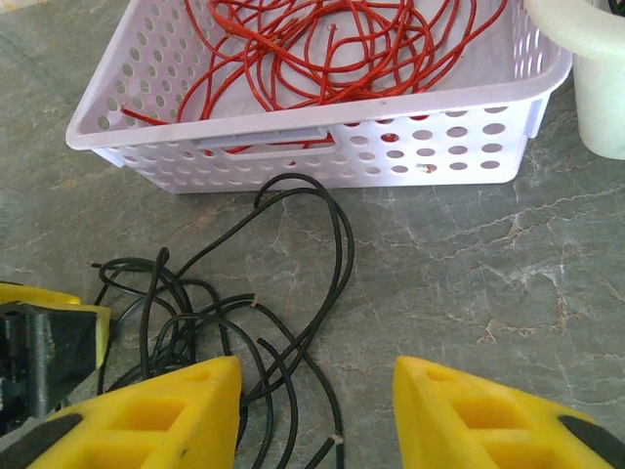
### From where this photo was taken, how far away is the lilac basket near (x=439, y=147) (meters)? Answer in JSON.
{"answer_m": 0.176}

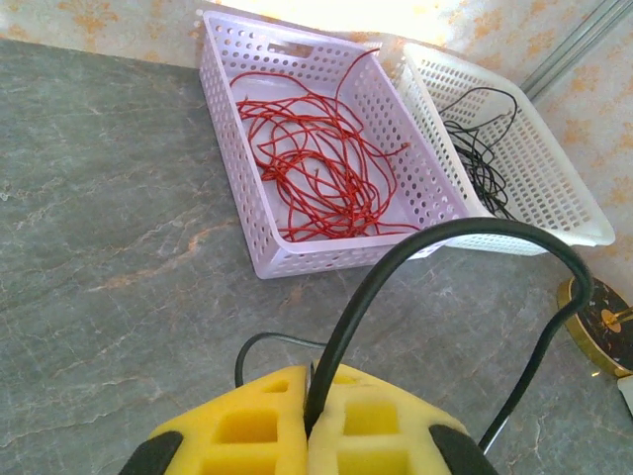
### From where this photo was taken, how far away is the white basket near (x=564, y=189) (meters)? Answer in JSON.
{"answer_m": 0.588}

